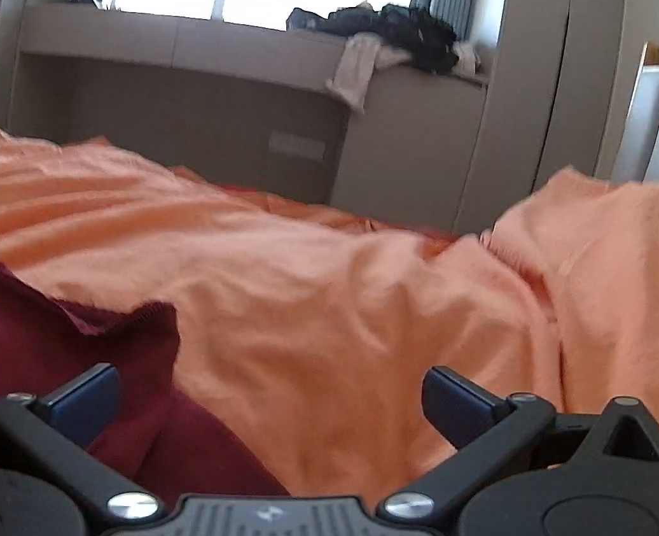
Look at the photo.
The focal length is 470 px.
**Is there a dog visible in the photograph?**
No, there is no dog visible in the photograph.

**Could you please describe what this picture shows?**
The picture shows the open jaws of a dark gripper in front of rumpled orange fabric and a maroon cloth, with grey furniture and a heap of dark and pale fabric beneath a bright window in the background.

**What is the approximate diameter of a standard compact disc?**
A standard compact disc is approximately 12 centimetres in diameter.

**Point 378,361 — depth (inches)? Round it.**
10

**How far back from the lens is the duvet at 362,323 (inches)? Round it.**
10

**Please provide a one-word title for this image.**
Bedding

